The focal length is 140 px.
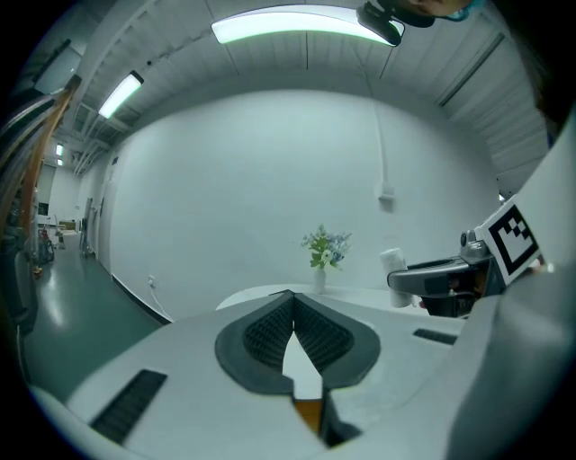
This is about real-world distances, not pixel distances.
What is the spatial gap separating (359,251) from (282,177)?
2.076 feet

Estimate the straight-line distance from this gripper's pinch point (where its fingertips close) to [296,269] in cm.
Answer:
67.1

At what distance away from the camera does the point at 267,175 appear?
0.802 meters

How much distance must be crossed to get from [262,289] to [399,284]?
556 millimetres

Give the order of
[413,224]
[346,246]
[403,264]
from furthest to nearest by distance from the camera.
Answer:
[413,224], [346,246], [403,264]

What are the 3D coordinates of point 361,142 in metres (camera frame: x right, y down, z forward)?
(0.477, -0.578, 0.766)

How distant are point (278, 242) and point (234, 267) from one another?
1.057ft

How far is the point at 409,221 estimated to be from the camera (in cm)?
71.0

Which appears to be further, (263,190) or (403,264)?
(263,190)

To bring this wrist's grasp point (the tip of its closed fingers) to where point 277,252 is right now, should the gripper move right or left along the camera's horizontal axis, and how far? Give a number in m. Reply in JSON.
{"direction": "left", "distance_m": 0.081}

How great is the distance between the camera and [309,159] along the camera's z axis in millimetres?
787

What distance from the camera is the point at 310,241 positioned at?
575 mm

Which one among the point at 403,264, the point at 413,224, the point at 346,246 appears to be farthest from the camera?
the point at 413,224

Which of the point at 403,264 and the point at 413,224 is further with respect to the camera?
the point at 413,224

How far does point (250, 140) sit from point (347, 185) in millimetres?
719

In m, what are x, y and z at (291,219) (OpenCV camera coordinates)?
(0.004, -0.048, 0.774)

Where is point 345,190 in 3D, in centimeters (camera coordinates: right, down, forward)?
(32.4, -22.6, 75.8)

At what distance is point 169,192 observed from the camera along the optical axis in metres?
0.881

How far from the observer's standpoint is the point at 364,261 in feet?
2.378

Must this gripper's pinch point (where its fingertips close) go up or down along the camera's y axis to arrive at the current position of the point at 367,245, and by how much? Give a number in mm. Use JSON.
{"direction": "down", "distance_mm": 51}

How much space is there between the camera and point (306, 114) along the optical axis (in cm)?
81.3

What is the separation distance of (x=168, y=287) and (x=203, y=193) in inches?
32.50

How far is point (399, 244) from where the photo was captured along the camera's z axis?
0.710 m

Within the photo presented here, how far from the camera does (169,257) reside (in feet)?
2.781

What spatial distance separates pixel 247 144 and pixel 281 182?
39.3 cm

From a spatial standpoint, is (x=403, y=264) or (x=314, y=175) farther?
(x=314, y=175)

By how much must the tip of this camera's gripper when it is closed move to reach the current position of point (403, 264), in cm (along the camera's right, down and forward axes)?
(15.0, -0.2, 4.4)
